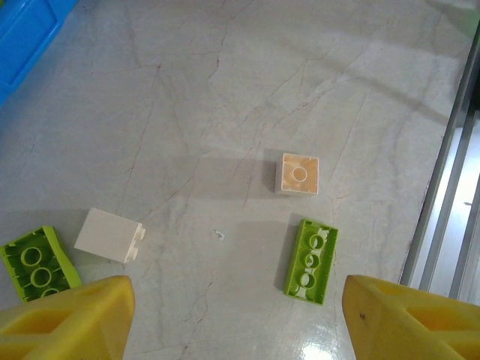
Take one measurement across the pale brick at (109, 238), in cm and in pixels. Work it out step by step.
True span ≈ 3.2 cm
Endpoints: (103, 257), (117, 215)
Apparent span = √((117 - 103)² + (257 - 215)²) = 44 px
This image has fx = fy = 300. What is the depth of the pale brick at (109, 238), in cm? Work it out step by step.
Distance = focal length × true span / apparent span = 300 × 3.2 / 44 = 21.8 cm
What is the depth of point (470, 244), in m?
0.28
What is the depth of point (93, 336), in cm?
6.9
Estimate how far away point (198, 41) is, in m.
0.28
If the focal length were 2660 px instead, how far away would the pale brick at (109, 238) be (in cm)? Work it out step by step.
Distance = focal length × true span / apparent span = 2660 × 3.2 / 44 = 193.5 cm
